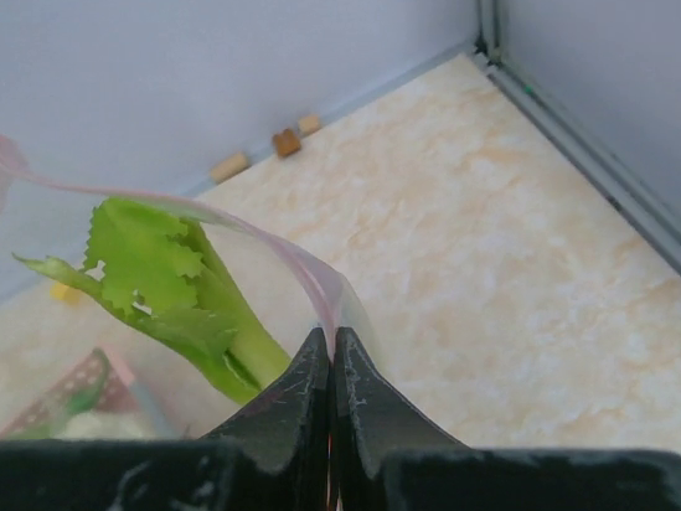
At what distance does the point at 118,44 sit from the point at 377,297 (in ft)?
1.207

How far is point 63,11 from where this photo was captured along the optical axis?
505 millimetres

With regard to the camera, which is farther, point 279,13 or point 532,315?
point 279,13

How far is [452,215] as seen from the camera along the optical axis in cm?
57.4

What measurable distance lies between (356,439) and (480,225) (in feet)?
1.665

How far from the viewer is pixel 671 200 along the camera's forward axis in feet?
1.719

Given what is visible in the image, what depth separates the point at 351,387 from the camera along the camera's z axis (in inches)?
3.94

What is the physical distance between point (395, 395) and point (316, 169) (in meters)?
0.579

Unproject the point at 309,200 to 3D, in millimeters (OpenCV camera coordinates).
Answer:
(-37, -65, 639)

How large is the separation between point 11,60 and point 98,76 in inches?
3.06

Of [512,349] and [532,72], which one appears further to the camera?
[532,72]

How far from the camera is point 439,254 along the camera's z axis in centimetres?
55.4

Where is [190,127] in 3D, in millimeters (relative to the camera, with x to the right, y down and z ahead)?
(-182, -155, 653)

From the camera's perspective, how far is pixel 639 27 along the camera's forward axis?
1.519 feet

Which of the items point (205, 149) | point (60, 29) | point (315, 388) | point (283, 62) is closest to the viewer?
point (315, 388)

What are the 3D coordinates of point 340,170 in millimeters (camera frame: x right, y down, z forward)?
(0, -102, 649)

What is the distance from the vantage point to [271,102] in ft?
2.206

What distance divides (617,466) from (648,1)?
0.523 meters

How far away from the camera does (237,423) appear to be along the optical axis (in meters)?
0.084

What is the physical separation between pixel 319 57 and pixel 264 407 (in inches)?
24.53

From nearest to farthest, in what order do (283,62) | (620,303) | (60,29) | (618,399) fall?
(618,399) < (620,303) < (60,29) < (283,62)

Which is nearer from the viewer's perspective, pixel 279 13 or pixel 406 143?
pixel 279 13

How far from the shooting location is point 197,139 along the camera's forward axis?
0.671 m
